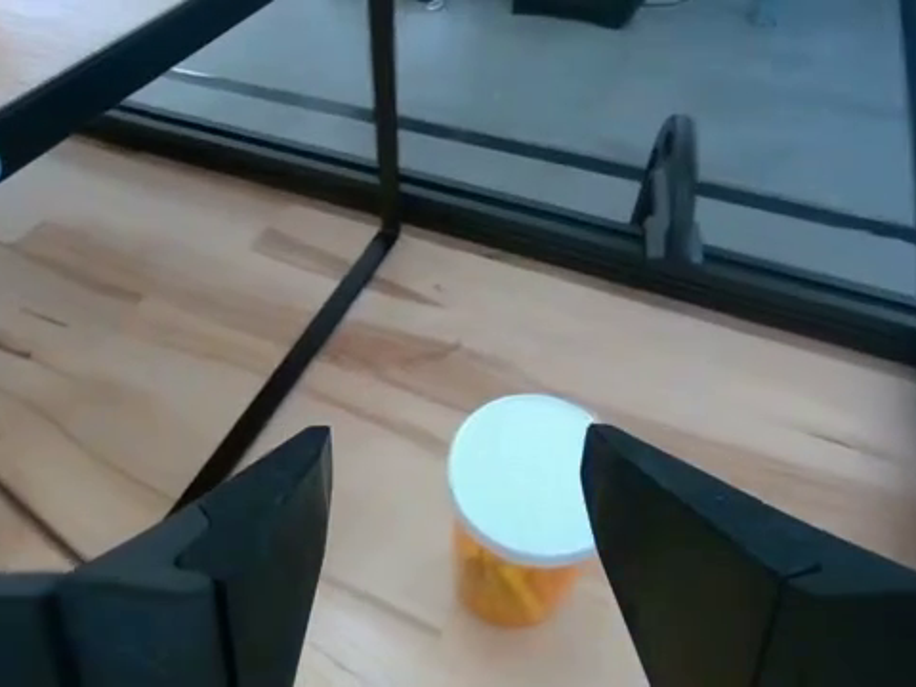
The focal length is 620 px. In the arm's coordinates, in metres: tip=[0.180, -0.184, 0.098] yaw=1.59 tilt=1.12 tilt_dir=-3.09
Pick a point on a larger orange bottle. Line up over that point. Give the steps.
Larger orange bottle: at (521, 508)
Going straight down, the gripper lands at: (461, 650)
Gap right in the image ≈ 0.016 m
Gap up in the image ≈ 0.014 m
Image right, in the arm's axes = (cos(yaw), sin(yaw)) = (cos(1.59), sin(1.59)) = (-0.019, 1.000)
Image up, in the arm's axes = (-sin(yaw), cos(yaw)) = (-1.000, -0.019)
Move = gap right * image right + gap up * image up = 0.016 * (-0.019, 1.000) + 0.014 * (-1.000, -0.019) = (-0.014, 0.016) m
Target = tip + move = (0.180, -0.184) + (-0.014, 0.016) = (0.166, -0.168) m
Distance to move = sqrt((-0.014)^2 + 0.016^2) = 0.021 m
Lined up before moving (within 0.02 m)? 0.021 >= 0.02, so no
